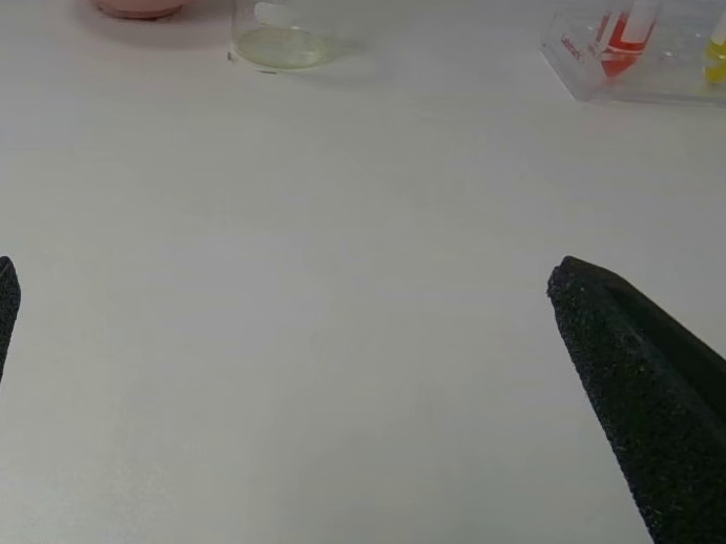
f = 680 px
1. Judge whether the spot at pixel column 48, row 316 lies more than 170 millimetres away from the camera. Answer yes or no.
Yes
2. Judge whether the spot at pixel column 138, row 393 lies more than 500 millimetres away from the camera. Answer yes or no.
No
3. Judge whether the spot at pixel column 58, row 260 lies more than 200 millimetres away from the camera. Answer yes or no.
Yes
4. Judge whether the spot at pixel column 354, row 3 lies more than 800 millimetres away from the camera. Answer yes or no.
No
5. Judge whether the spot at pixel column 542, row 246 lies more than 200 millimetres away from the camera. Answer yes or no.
Yes
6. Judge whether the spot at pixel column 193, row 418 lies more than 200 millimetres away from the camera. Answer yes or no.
Yes
